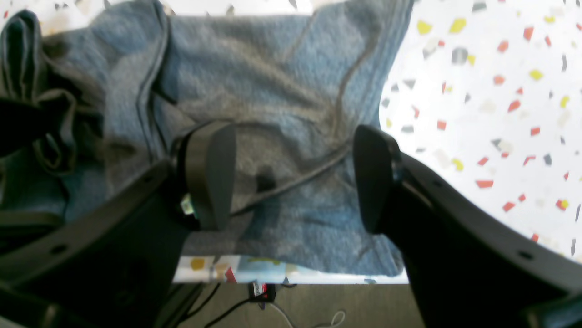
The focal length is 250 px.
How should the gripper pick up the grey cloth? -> Pinch a loose edge or fold gently and lift it slowly so it doesn't bunch up.
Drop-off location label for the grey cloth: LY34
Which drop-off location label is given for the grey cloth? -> LY34
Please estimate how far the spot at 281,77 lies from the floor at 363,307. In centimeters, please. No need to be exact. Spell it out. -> One hundred five centimetres
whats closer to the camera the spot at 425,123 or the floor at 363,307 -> The spot at 425,123
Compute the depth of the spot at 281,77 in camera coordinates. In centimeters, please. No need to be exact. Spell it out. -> Twenty centimetres
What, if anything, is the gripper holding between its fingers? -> Nothing that can be seen
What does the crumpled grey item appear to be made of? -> It seems to be made of soft woven or knitted fabric.
